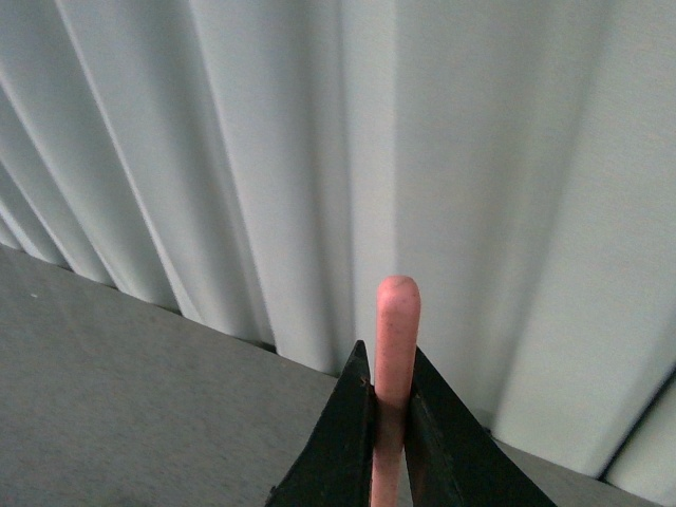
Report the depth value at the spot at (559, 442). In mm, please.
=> Approx. 450 mm
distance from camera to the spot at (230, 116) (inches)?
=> Approx. 14.9 in
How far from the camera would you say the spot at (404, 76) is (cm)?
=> Approx. 28.0 cm
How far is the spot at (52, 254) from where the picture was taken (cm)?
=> Approx. 79.6 cm
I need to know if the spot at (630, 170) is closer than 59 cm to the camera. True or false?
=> True
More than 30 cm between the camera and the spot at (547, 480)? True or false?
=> True
